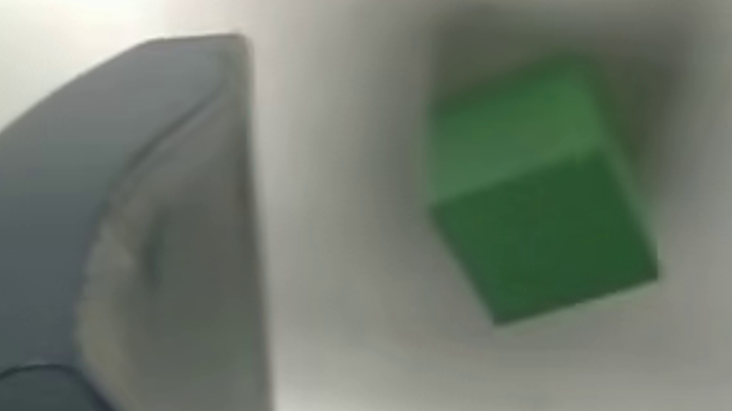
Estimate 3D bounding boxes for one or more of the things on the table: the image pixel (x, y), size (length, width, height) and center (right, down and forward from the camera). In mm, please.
1. green cube: [532, 188], [40, 39, 41], [39, -6, 240] mm

